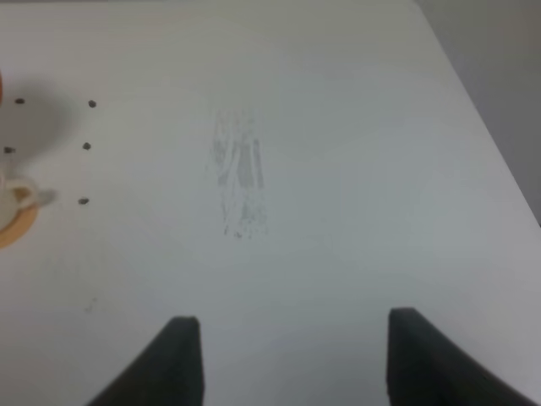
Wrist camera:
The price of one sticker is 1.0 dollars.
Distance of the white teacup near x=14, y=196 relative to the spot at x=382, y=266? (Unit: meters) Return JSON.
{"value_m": 0.309}
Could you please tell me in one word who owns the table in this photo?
Unknown
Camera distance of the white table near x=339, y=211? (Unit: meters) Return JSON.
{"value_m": 0.460}
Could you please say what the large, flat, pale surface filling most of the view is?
It appears to be a white tabletop with some scuff marks.
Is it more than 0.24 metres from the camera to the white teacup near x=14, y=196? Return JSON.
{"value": true}
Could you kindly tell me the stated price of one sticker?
1.0 dollars
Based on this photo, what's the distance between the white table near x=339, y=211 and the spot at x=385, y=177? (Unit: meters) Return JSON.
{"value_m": 0.065}
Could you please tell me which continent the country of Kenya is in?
It is in Africa.
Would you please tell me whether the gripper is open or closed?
It is open.
